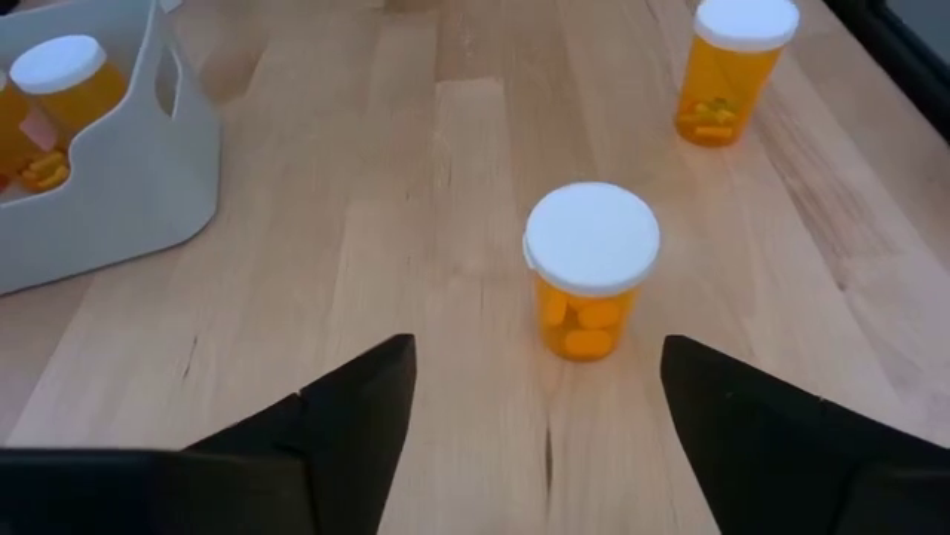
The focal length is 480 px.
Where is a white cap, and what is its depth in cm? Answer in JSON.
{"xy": [591, 235], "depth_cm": 16.5}
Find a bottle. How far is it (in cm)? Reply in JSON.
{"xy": [64, 73], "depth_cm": 25.2}
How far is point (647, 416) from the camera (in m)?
0.19
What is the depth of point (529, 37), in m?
0.35
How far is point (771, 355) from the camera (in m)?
0.20
